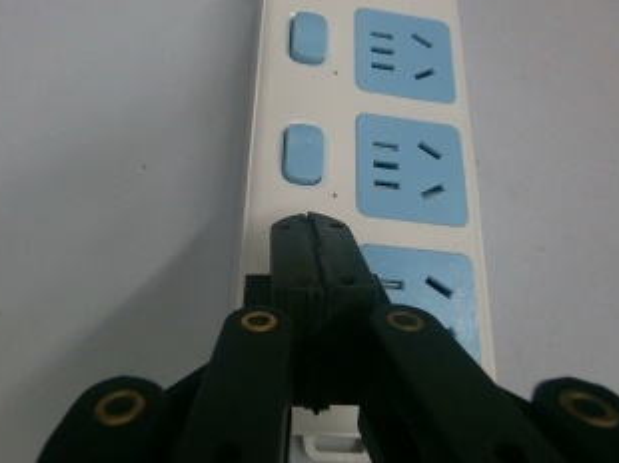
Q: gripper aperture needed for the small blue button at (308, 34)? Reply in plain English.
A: 1.2 cm wide.
